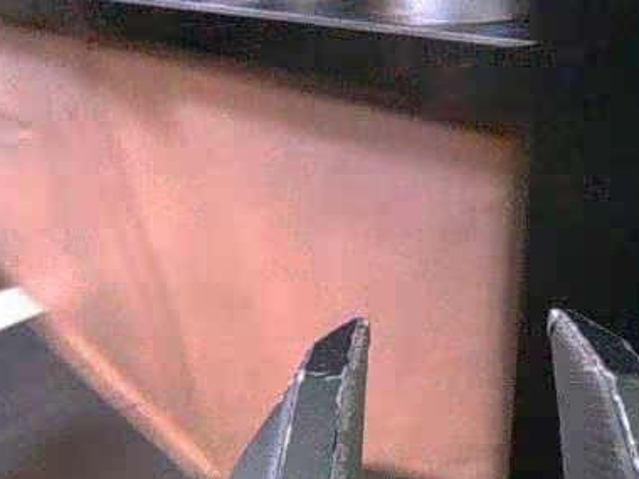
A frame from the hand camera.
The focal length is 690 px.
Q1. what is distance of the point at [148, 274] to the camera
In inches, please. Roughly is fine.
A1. 34 in.

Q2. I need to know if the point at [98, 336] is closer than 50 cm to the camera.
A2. No.

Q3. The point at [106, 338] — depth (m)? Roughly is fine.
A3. 1.06 m.

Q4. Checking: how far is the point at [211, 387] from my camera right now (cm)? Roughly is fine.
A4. 87 cm.

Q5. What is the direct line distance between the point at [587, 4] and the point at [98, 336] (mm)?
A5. 960 mm.

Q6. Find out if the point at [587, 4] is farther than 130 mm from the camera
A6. Yes.

